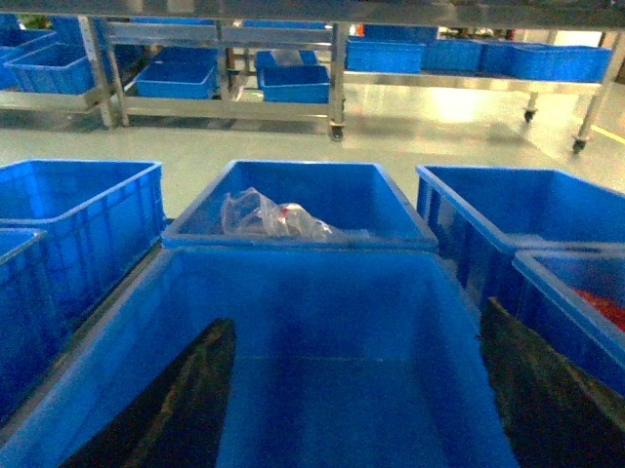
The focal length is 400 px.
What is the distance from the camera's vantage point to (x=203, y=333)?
0.301ft

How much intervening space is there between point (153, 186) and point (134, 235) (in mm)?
141

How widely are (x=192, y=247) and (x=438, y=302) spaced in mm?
288

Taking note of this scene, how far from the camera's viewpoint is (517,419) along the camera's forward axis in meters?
0.08

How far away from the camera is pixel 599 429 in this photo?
0.07 meters

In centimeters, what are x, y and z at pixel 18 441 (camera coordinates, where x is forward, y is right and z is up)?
(21.6, -16.8, -11.1)

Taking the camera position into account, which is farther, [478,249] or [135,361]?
[478,249]

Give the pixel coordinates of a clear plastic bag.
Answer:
(269, 217)

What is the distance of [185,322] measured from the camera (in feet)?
1.54

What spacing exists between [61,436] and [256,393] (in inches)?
9.61

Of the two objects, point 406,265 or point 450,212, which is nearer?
point 406,265

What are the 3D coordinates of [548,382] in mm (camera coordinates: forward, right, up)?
(80, 47, -29)

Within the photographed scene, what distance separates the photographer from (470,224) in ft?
2.03

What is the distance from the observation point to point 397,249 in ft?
1.57

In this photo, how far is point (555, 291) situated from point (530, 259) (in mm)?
71

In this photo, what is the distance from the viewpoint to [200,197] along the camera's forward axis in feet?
2.13

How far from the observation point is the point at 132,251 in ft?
2.51

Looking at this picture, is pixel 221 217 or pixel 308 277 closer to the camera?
pixel 308 277
